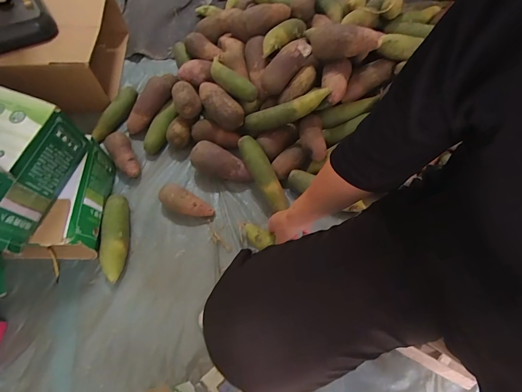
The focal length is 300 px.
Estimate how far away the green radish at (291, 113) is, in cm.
75.8
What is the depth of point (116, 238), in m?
0.67
